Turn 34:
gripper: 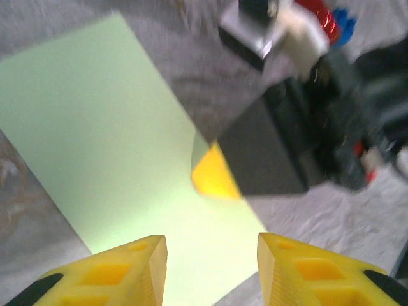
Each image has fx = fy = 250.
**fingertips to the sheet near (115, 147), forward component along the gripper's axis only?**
85 millimeters.

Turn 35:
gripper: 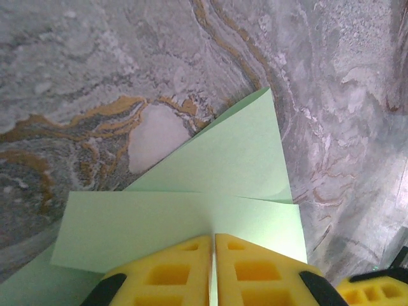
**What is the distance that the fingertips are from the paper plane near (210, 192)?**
24 millimeters.

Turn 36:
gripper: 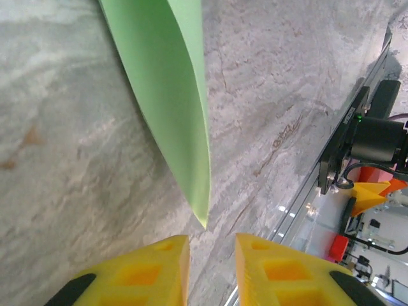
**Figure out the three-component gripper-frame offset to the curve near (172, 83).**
11 millimeters to the left / 59 millimeters up / 2 millimeters forward.

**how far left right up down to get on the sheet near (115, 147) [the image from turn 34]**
65 millimeters to the left / 3 millimeters up.

